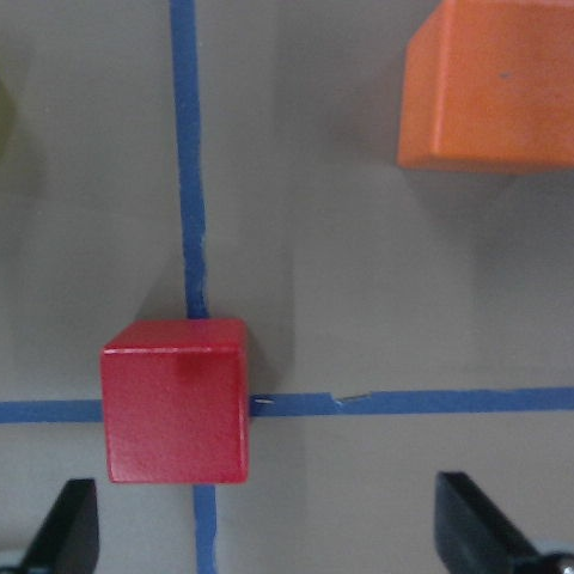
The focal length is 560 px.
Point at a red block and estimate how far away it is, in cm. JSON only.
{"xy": [175, 388], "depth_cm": 18.9}
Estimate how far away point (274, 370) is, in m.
0.234
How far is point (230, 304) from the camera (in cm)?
23.2
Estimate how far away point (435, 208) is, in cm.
22.1
